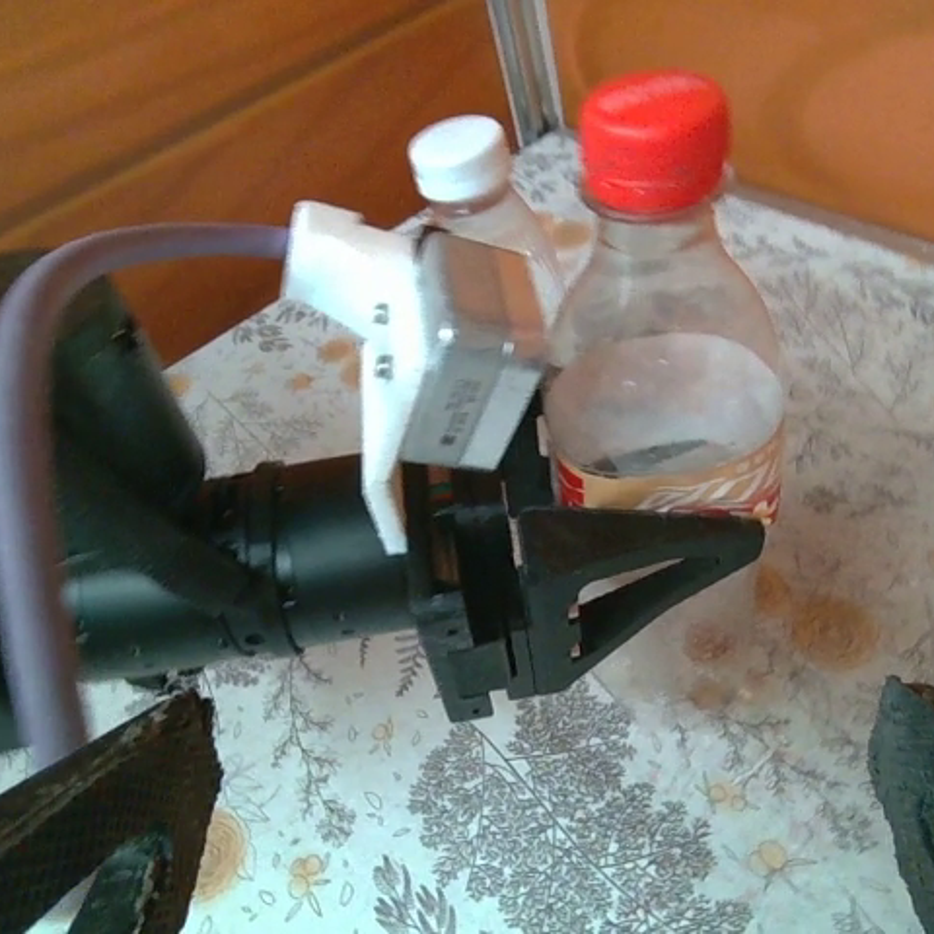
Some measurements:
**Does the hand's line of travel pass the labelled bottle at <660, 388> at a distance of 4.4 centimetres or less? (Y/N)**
Y.

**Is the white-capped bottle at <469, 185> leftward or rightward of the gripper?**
Left.

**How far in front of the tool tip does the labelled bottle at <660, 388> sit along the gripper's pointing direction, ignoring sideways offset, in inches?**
4.2 inches.

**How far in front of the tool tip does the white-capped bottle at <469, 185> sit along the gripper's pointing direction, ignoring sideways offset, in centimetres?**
25.4 centimetres.

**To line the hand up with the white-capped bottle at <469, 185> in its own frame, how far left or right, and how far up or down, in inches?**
1.1 inches to the left, 1.5 inches up.

